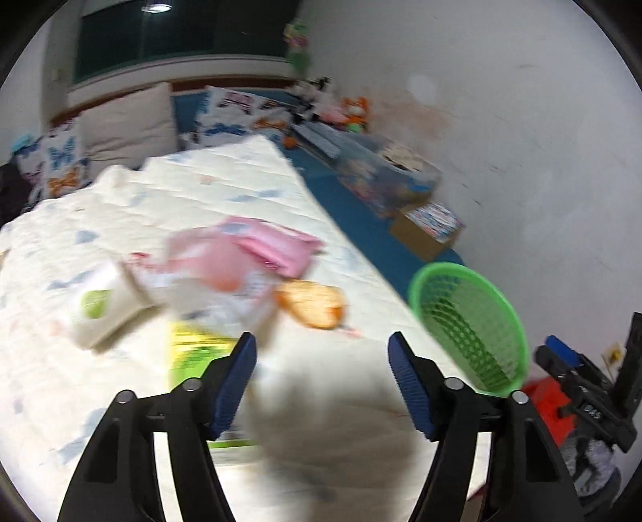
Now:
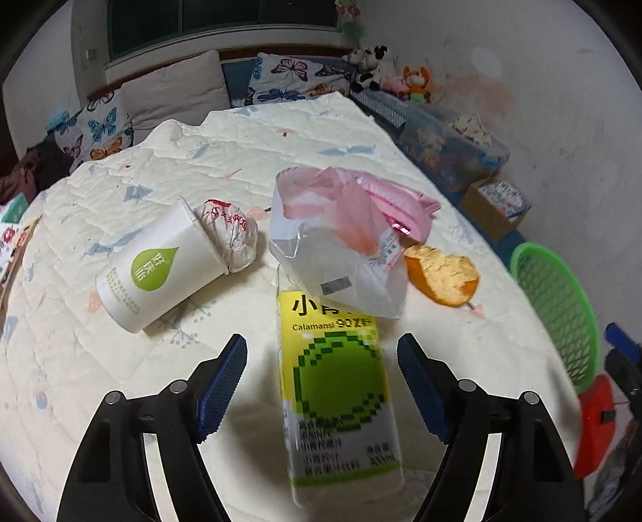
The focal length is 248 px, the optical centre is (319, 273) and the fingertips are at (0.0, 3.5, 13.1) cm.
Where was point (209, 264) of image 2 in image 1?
[132, 302]
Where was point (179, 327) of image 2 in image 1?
[118, 346]
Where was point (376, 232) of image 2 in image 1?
[238, 275]
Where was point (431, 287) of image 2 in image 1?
[302, 314]
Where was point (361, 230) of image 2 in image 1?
[222, 275]
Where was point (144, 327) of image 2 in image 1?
[93, 346]
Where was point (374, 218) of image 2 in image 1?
[238, 264]
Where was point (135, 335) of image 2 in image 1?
[87, 353]
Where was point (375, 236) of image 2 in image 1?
[237, 278]
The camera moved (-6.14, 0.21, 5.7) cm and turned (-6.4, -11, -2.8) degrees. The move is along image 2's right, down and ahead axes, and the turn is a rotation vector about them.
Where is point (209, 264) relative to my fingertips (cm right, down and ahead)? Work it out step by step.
Match in image 1: (132, 302)
Lens distortion: too large to triangulate
Estimated depth ≈ 13.8 cm
Right of the camera ≈ -6.6 cm
Down from the camera ≈ -0.5 cm
Offset = (right, down, depth) - fingertips = (-6.6, -0.5, 13.8) - (0.0, 3.5, 13.1) = (-6.6, -4.0, 0.7) cm
If I closed now, would that point be between the fingertips? no
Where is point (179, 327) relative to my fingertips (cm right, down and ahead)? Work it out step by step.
Match in image 1: (118, 346)
Lens distortion: too large to triangulate
Estimated depth ≈ 15.5 cm
Right of the camera ≈ -10.1 cm
Down from the camera ≈ 3.9 cm
Offset = (right, down, depth) - fingertips = (-10.1, 3.9, 15.5) - (0.0, 3.5, 13.1) = (-10.1, 0.4, 2.4) cm
If I closed now, would that point be between the fingertips? no
